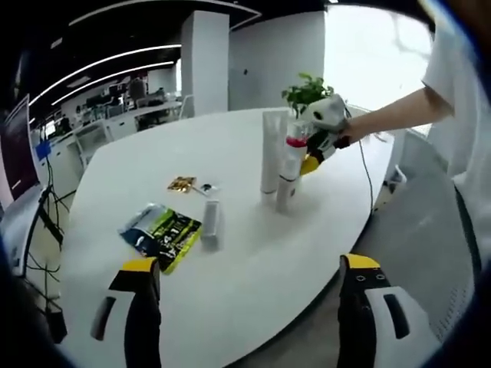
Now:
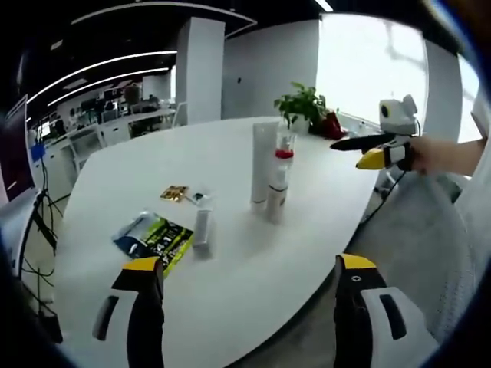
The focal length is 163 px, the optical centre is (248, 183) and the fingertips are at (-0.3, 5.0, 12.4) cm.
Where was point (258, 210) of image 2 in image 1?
[268, 200]
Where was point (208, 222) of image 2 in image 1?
[217, 213]
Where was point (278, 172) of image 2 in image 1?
[288, 161]
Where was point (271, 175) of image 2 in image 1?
[282, 165]
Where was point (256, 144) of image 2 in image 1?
[265, 134]
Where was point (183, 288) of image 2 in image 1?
[191, 281]
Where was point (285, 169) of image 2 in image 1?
[295, 158]
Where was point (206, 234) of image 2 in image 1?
[215, 226]
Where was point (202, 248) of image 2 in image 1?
[211, 240]
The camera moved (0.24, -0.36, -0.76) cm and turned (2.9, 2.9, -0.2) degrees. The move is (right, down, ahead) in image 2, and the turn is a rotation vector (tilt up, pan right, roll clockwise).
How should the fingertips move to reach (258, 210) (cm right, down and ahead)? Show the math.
Same point in image 1: (268, 200)
Lens distortion: small
Without the rotation = (268, 200) rotated by (-2.9, -2.9, 0.2) degrees = (260, 208)
Disparity in x = 260 - 258 = 2 px, too small to triangulate
Depth ≈ 34.0 cm
Right of the camera = (x - centre x) * depth / focal length = (258 - 248) * 34.0 / 163 = 2.1 cm
Down from the camera = (y - centre y) * depth / focal length = (210 - 183) * 34.0 / 163 = 5.6 cm
Offset = (right, down, depth) - fingertips = (2.1, 5.6, 34.0) - (-0.3, 5.0, 12.4) = (2.4, 0.6, 21.6) cm
Would the fingertips close on that exact spot? no
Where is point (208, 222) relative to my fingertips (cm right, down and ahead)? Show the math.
Same point in image 1: (217, 213)
Lens distortion: small
Without the rotation = (217, 213) rotated by (-2.9, -2.9, 0.2) degrees = (208, 222)
Disparity in x = 208 - 208 = 0 px, too small to triangulate
Depth ≈ 28.2 cm
Right of the camera ≈ -7.3 cm
Down from the camera ≈ 6.9 cm
Offset = (right, down, depth) - fingertips = (-7.3, 6.9, 28.2) - (-0.3, 5.0, 12.4) = (-7.0, 1.9, 15.8) cm
Would the fingertips close on that exact spot? no
